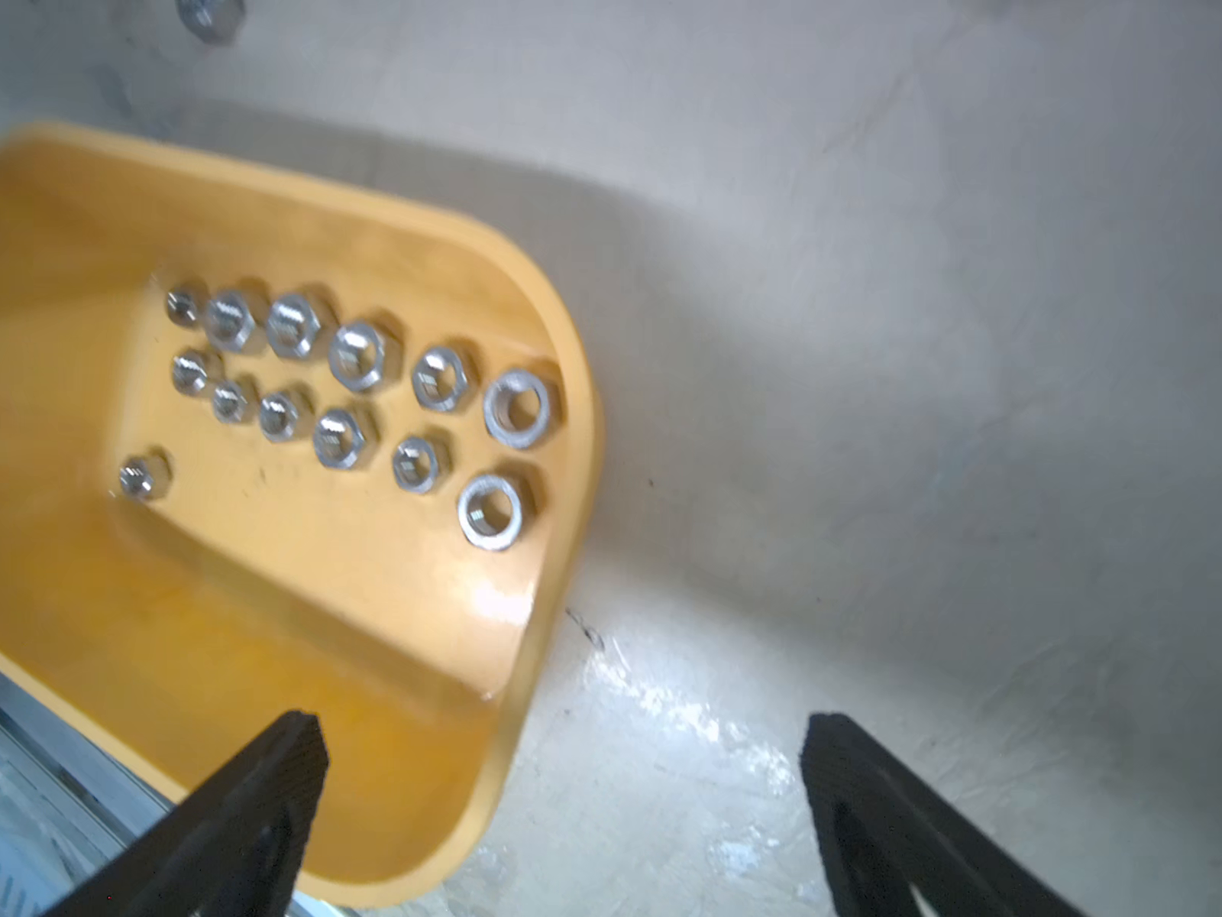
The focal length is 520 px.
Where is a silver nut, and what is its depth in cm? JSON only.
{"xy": [365, 348], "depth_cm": 20.5}
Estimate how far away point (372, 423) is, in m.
0.206
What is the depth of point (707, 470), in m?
0.168
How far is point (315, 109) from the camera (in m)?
0.217
